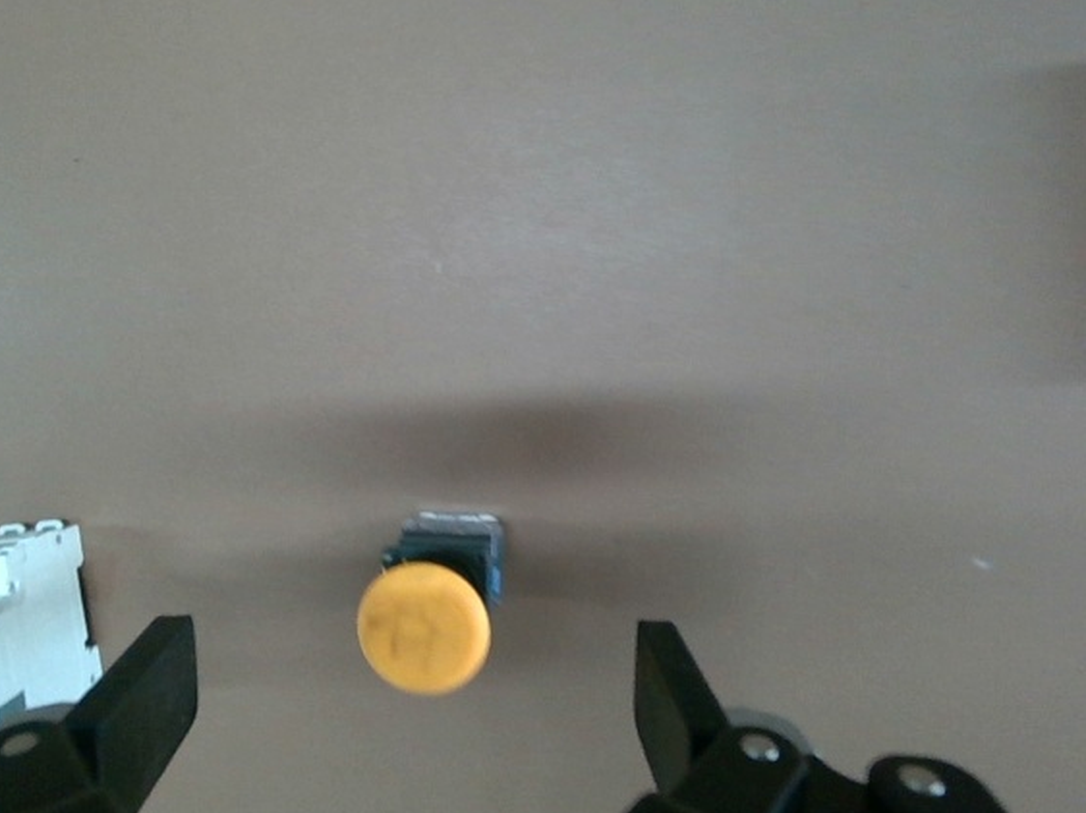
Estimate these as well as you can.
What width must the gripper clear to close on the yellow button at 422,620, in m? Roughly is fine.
0.04
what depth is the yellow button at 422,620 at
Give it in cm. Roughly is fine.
22
